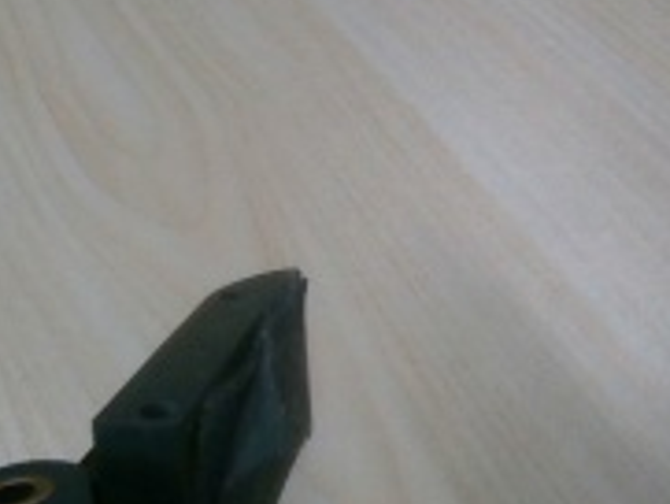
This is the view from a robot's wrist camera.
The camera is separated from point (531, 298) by 0.135 meters.
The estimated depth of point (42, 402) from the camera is 0.156 meters.
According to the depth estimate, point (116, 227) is 0.170 meters from the camera.
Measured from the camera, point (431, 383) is 0.134 meters away.
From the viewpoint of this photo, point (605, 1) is 0.158 meters away.
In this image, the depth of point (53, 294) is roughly 0.167 meters.
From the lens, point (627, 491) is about 0.115 meters away.
